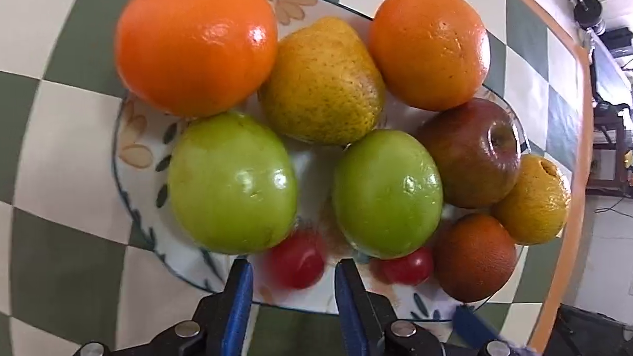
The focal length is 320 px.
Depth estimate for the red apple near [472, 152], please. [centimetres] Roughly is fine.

14 cm

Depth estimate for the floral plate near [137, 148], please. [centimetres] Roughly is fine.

13 cm

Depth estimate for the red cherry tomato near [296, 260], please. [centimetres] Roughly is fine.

14 cm

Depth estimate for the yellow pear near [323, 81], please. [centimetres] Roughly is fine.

12 cm

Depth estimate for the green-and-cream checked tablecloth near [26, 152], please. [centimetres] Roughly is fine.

14 cm

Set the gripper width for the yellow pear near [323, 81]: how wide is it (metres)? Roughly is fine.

0.05 m

